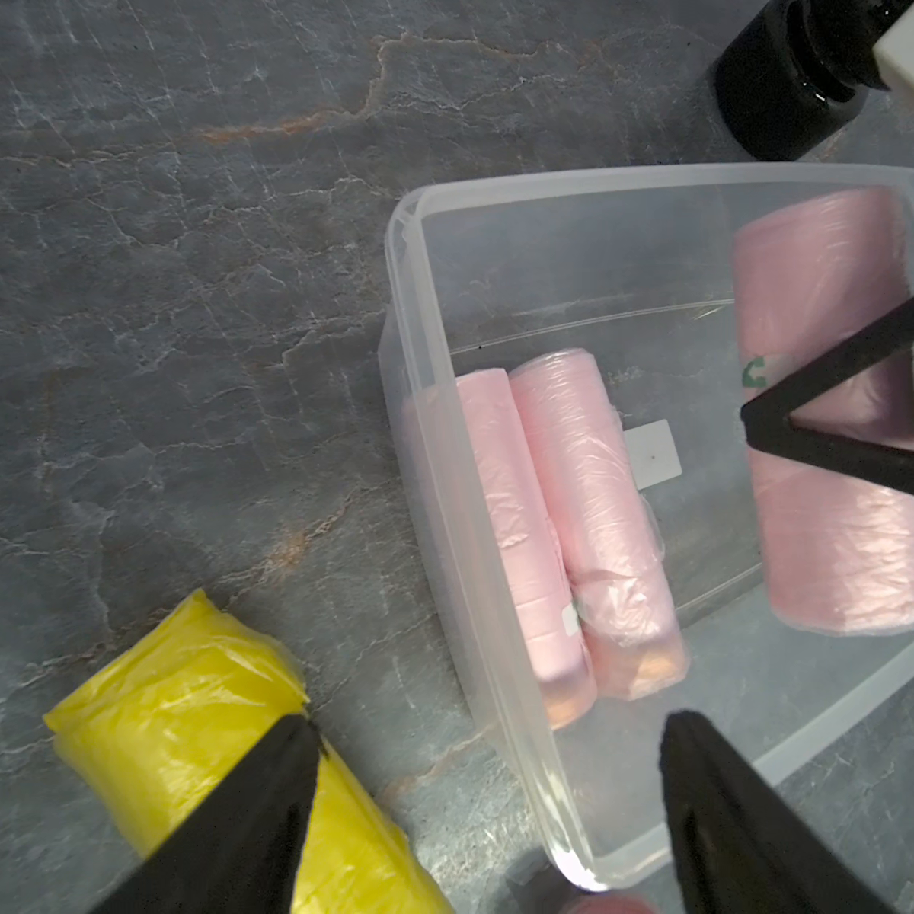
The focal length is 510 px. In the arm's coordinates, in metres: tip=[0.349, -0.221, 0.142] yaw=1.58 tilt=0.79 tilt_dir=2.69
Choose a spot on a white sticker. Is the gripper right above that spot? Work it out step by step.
White sticker: pixel (650, 439)
Spot straight below the gripper: (353, 652)
Offset right in the picture ≈ 0.157 m
Offset up in the picture ≈ 0.097 m
Picture right, in the arm's axes = (cos(yaw), sin(yaw)) = (cos(1.58), sin(1.58)) = (-0.009, 1.000)
Picture up, in the arm's axes = (-sin(yaw), cos(yaw)) = (-1.000, -0.009)
Move = offset right · picture right + offset up · picture up = 0.157 · (-0.009, 1.000) + 0.097 · (-1.000, -0.009) = (-0.098, 0.156) m
Target = tip + move = (0.349, -0.221) + (-0.098, 0.156) = (0.251, -0.065) m
Length of the move = √((-0.098)² + 0.156²) = 0.184 m
Lined up (within 0.02 m)? 0.184 ≥ 0.02, so no
